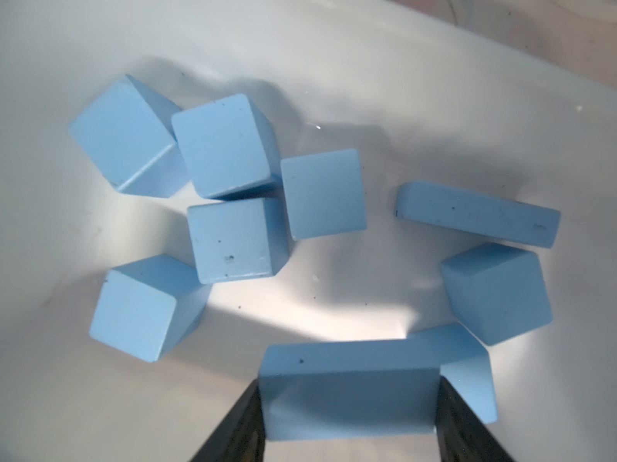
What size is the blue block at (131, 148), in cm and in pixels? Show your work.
Real span ≈ 3.9 cm
Edges: (103, 174), (179, 107)
Apparent span = √((179 − 103)² + (174 − 107)²) = 101 px
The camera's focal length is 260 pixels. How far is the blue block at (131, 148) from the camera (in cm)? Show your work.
Distance from the camera = focal length × real span / apparent span = 260 × 3.9 / 101 = 10.0 cm
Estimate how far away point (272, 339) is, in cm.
13.8
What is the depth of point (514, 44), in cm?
12.6
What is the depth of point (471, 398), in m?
0.110
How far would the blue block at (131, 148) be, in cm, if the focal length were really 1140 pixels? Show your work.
Distance from the camera = focal length × real span / apparent span = 1140 × 3.9 / 101 = 44.0 cm
